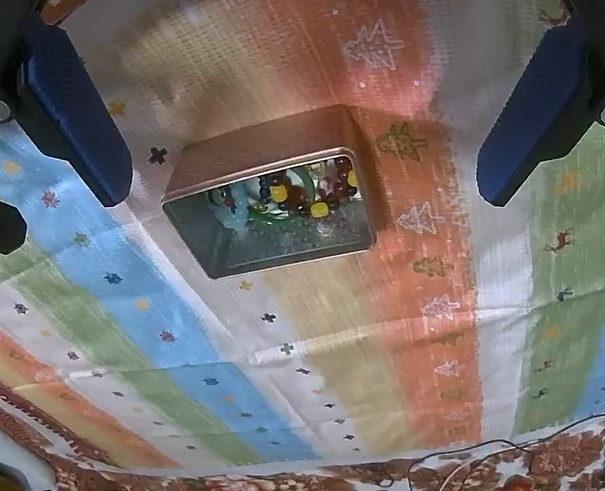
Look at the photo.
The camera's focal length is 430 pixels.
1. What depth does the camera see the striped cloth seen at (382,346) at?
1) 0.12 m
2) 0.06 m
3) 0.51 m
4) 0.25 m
3
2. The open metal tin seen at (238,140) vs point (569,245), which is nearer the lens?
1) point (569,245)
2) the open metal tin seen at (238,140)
2
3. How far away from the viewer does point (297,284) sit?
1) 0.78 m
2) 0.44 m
2
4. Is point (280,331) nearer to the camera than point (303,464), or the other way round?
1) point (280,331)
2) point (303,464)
1
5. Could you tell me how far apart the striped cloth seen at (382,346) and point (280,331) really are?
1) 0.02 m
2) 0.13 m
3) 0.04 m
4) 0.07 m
2
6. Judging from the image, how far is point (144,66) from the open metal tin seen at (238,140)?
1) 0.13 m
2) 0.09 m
2
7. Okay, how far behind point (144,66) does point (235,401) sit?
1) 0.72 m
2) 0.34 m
2
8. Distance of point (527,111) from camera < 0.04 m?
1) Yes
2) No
2
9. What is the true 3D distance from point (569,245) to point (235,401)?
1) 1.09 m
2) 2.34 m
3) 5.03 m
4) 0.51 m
4
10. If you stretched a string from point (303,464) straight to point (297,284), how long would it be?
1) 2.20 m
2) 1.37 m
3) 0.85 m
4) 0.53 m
4
